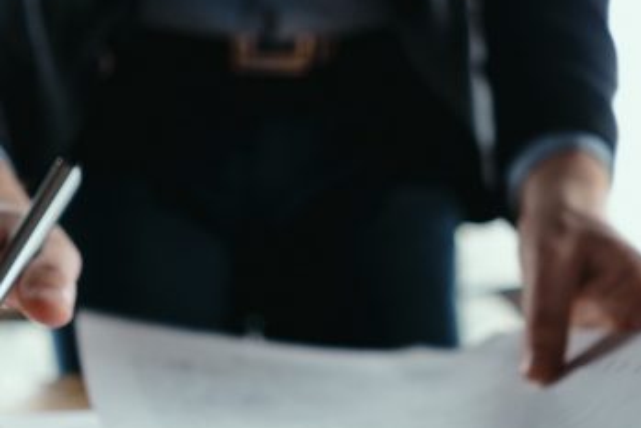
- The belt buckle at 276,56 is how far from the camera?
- 117.4 cm.
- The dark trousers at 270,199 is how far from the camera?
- 118.7 cm.
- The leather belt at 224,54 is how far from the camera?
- 117.7 cm.
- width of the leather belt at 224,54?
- 2.9 cm.
